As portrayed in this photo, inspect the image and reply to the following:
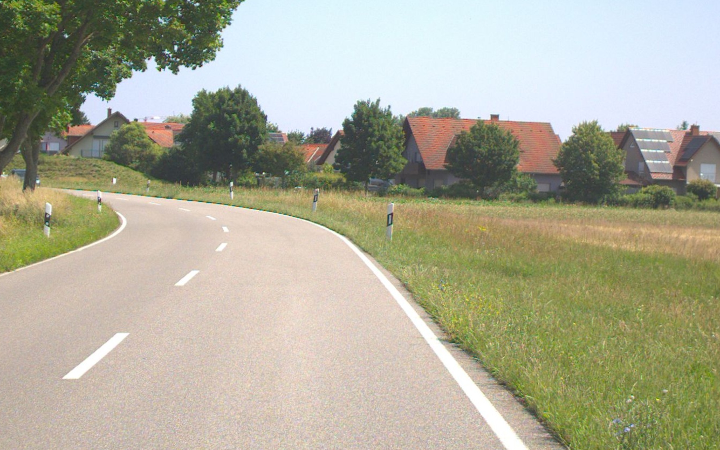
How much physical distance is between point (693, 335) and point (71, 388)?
629 centimetres

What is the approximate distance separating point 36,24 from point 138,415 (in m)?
33.6

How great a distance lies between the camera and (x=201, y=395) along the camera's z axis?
12.7 metres

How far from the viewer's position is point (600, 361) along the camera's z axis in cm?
1394

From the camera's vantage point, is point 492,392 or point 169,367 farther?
point 169,367

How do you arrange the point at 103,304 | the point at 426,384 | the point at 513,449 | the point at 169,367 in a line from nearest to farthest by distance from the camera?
the point at 513,449
the point at 426,384
the point at 169,367
the point at 103,304

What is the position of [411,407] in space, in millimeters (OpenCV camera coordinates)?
(337, 1194, 12239)

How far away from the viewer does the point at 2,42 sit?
4851cm

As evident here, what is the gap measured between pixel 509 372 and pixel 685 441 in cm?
468

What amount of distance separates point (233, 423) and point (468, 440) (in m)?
1.60

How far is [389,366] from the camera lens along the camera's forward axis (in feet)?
48.8

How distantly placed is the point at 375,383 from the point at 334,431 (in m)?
2.63

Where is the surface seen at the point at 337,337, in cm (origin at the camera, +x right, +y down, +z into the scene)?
(-21, 105, 1734)

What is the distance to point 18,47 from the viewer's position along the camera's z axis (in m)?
44.6

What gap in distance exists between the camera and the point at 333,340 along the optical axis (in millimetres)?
17070

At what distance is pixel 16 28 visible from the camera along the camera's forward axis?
145 feet

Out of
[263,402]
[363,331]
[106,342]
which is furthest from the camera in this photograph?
[363,331]

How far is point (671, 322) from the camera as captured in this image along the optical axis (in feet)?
63.2

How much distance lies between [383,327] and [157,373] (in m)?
4.77

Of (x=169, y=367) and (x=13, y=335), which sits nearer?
(x=169, y=367)

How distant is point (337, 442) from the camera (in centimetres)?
1061

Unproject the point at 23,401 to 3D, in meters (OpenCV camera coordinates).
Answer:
(-2.25, 1.18, 12.34)
